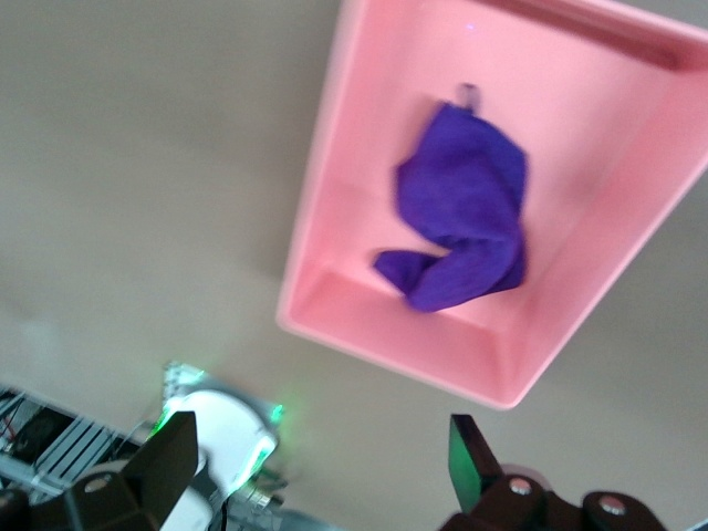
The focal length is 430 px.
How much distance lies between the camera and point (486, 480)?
0.370 feet

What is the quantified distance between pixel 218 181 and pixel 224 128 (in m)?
0.061

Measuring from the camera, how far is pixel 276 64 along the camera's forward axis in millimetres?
389

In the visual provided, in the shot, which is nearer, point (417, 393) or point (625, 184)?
point (625, 184)

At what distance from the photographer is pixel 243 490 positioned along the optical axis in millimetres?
669

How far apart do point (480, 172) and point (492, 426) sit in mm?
364

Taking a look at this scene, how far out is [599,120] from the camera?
13.82 inches

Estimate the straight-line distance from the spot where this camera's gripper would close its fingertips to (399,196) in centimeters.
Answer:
27.3

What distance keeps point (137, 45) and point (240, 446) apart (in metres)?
0.533

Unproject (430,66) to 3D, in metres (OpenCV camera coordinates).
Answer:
(0.063, -0.169, 0.359)

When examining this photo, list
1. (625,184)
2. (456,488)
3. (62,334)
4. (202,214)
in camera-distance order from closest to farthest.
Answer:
(456,488) < (625,184) < (202,214) < (62,334)

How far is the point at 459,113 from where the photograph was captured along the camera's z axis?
35.0 cm

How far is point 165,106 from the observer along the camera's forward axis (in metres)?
0.435

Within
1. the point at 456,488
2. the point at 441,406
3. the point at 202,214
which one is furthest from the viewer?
the point at 441,406

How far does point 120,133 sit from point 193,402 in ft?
1.317

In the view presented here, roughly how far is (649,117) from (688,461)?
1.426ft

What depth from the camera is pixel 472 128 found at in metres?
0.354

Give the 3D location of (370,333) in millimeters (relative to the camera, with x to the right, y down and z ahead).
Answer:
(13, 67, 435)

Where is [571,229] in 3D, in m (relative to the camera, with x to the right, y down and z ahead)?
(0.204, -0.036, 0.405)

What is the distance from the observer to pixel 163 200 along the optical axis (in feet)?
1.635

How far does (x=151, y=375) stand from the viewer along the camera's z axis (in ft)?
2.259

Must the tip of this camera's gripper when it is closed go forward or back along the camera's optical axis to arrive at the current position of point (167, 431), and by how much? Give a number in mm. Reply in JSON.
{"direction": "back", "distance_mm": 32}

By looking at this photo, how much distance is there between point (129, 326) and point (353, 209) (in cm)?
41.3

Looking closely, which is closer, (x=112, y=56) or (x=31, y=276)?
(x=112, y=56)

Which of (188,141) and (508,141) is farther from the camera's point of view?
(188,141)

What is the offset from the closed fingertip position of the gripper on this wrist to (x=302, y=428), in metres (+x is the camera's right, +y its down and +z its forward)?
(-0.074, 0.192, 0.503)

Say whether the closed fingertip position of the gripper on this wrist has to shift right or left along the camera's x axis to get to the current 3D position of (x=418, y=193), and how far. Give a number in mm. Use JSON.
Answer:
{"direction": "right", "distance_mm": 66}
